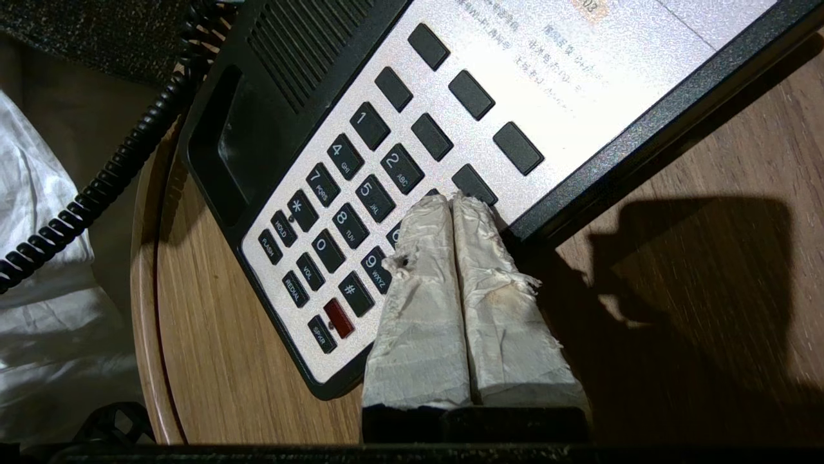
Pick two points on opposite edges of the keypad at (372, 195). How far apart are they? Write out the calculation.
Real size ≈ 1.5 cm
Edge pixels: (363, 182), (386, 215)
Apparent size = √((386 - 363)² + (215 - 182)²) = 40 px
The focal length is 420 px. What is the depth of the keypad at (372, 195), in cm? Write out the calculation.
Depth = focal length · real size / apparent size = 420 · 1.5 / 40 = 15.8 cm
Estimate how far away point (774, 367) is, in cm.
12.9
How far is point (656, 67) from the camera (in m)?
0.101
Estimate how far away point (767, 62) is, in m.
0.097
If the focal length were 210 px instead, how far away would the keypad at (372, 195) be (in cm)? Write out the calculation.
Depth = focal length · real size / apparent size = 210 · 1.5 / 40 = 7.9 cm
